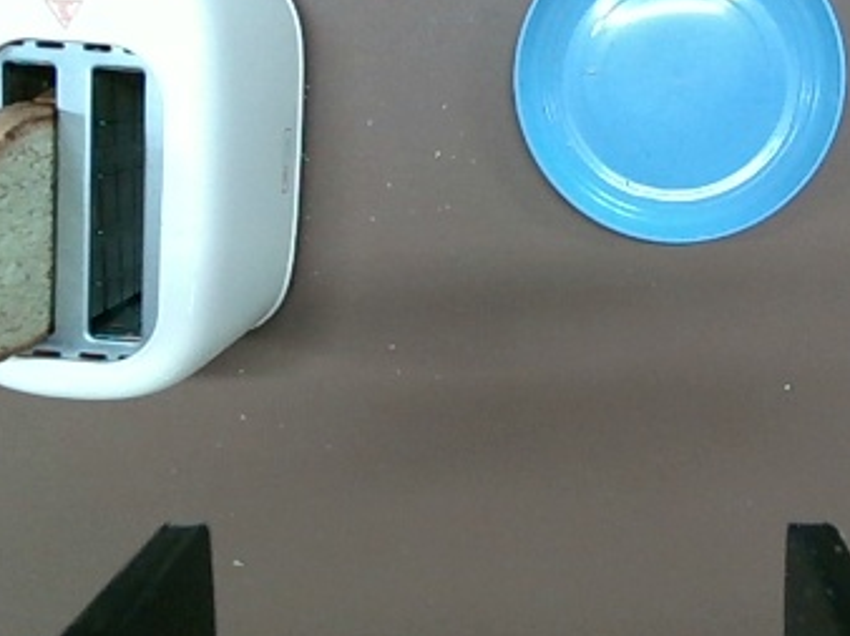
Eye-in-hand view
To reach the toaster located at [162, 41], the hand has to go left.
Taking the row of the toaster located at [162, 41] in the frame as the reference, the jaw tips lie below it.
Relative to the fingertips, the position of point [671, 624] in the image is lower.
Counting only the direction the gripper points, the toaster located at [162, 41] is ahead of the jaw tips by 289 mm.
